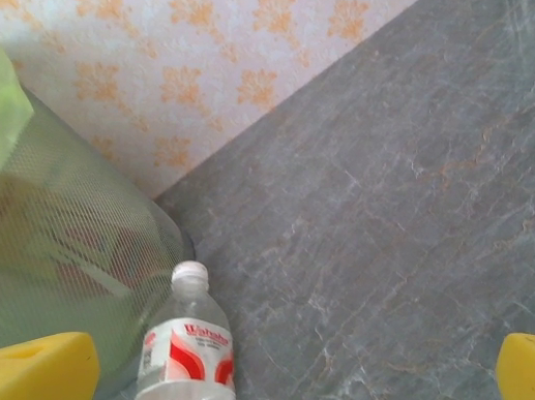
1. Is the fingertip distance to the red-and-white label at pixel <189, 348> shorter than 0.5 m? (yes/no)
Yes
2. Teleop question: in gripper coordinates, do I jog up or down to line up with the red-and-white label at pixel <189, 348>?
Down
